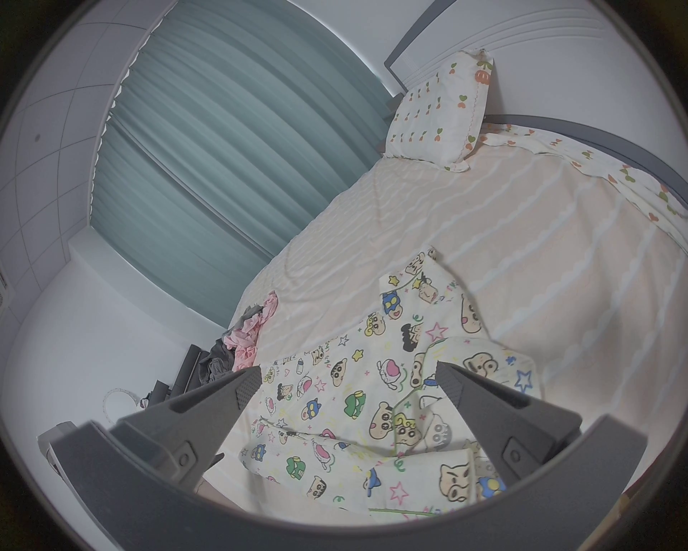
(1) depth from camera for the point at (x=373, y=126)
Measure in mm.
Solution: about 1181 millimetres
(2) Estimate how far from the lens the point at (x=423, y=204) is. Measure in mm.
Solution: about 451 millimetres
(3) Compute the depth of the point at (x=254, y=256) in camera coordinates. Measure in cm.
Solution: about 173.4 centimetres
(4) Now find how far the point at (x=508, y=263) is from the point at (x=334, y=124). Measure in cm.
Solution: about 146.4 centimetres
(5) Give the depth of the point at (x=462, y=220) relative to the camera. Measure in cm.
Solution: about 33.0 centimetres
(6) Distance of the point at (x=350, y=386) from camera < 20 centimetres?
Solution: no
